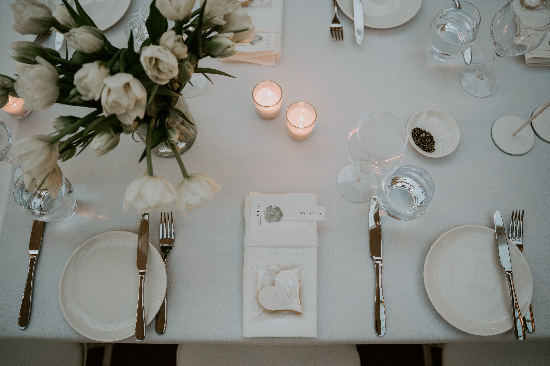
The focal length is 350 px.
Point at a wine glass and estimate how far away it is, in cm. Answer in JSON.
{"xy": [371, 155], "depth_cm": 58.4}
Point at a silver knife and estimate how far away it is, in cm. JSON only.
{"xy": [377, 264], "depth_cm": 57.1}
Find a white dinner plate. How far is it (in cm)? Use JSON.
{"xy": [474, 281], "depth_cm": 55.7}
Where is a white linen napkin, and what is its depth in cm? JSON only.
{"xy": [280, 254], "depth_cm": 56.8}
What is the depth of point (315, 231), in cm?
57.8
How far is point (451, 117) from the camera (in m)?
0.64
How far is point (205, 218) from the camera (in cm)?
61.1
